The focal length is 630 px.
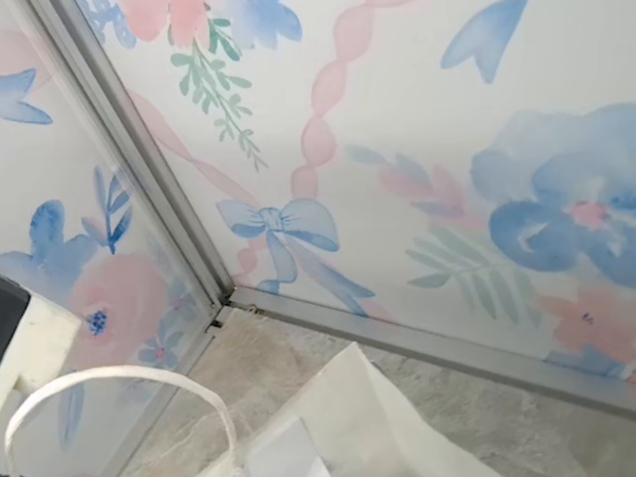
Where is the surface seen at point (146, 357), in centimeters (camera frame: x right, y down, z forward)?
(-20.1, 13.0, 69.9)

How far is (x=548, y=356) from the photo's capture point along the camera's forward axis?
56.9 cm

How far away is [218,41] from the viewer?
0.504 m

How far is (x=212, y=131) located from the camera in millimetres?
582

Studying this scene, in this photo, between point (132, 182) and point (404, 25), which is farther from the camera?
point (132, 182)

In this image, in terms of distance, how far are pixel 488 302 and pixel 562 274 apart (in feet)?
0.231

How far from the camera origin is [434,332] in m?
0.621

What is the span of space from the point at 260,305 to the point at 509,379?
0.269 m

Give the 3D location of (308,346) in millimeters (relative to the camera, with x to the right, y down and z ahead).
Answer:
(-15, 102, 634)

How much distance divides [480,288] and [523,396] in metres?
0.084

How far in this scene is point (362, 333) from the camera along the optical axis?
638mm

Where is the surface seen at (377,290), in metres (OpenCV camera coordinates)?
(0.048, 0.049, 0.623)

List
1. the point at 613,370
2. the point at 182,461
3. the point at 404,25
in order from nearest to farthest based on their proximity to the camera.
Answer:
the point at 404,25, the point at 613,370, the point at 182,461

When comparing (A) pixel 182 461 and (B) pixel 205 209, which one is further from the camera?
(B) pixel 205 209

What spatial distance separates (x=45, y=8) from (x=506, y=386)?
0.484m

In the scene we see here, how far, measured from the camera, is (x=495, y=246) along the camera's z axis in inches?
20.39

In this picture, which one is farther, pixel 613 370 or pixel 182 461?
pixel 182 461

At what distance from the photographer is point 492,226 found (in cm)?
50.6

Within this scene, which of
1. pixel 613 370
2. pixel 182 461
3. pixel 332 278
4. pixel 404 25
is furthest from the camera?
pixel 332 278

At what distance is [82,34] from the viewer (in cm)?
55.6

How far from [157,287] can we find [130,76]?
0.750 ft

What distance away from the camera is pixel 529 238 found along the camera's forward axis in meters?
0.497

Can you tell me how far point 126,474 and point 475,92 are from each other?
0.441 metres
